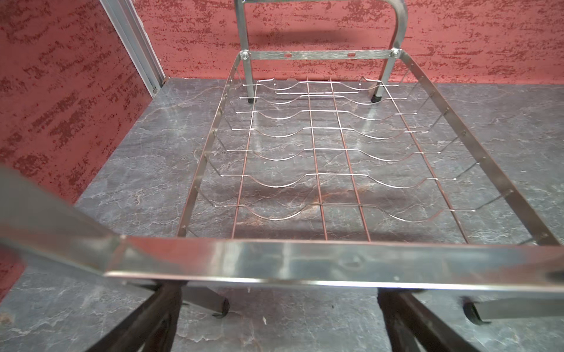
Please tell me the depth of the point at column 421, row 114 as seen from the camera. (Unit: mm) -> roughly 341 mm
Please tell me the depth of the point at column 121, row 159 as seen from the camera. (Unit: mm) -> roughly 294 mm
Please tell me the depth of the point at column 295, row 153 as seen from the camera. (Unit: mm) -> roughly 293 mm
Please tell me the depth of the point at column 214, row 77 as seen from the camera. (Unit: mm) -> roughly 448 mm
